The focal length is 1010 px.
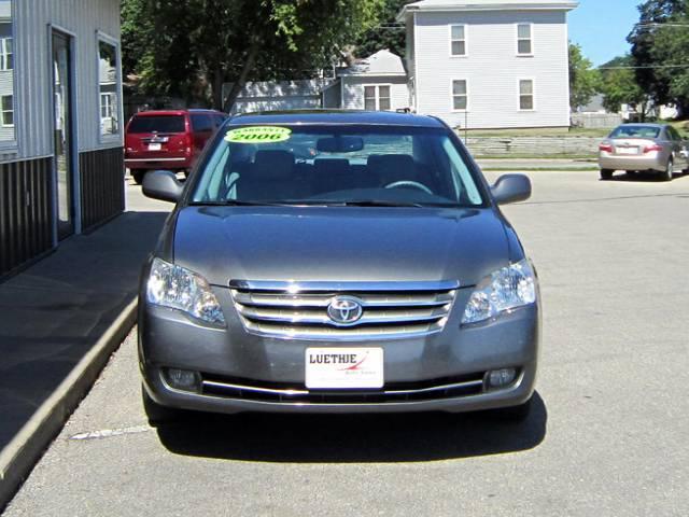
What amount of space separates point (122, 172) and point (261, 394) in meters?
11.8

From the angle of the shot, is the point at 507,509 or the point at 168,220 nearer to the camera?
the point at 507,509

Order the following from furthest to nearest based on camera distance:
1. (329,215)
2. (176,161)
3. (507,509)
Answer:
(176,161)
(329,215)
(507,509)

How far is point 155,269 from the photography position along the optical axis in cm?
496

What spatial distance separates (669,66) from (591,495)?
245 ft

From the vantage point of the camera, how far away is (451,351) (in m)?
4.61

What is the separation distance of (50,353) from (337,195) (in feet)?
7.27

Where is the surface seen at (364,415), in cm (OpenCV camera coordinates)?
(10, 75, 487)

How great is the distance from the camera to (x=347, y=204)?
578 centimetres

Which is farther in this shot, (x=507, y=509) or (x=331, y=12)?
(x=331, y=12)

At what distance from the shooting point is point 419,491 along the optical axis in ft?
14.8

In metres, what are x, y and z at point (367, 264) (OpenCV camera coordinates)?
(0.11, 0.03, 4.71)

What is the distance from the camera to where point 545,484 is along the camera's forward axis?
4.59 m

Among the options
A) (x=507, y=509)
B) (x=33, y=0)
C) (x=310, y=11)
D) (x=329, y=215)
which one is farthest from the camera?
(x=310, y=11)

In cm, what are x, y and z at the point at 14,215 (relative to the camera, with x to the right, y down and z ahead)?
(-316, -41, 968)

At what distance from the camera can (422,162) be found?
20.5ft

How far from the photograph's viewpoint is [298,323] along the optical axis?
4559 millimetres

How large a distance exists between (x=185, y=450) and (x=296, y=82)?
163ft

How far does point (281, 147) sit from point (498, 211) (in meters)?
1.41

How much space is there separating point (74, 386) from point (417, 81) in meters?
43.6

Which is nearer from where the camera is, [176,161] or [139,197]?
[139,197]

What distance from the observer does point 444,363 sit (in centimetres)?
460

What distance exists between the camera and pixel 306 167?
614 cm
